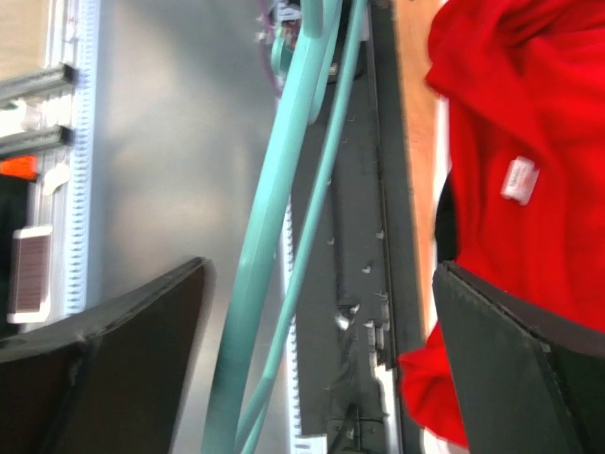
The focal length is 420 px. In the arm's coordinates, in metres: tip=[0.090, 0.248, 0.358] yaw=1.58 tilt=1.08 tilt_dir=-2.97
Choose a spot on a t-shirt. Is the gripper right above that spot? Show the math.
T-shirt: pixel (592, 183)
Going straight down, the gripper lands at: (412, 285)
Error right in the image ≈ 0.135 m
Error up in the image ≈ 0.059 m
Image right, in the arm's axes = (cos(yaw), sin(yaw)) = (cos(1.58), sin(1.58)) = (-0.009, 1.000)
Image up, in the arm's axes = (-sin(yaw), cos(yaw)) = (-1.000, -0.009)
Move = error right × image right + error up × image up = 0.135 × (-0.009, 1.000) + 0.059 × (-1.000, -0.009) = (-0.060, 0.134) m
Goal = tip + move = (0.090, 0.248) + (-0.060, 0.134) = (0.030, 0.382) m
Length of the move = √((-0.060)² + 0.134²) = 0.147 m
Lined up (within 0.02 m)? 0.147 ≥ 0.02, so no
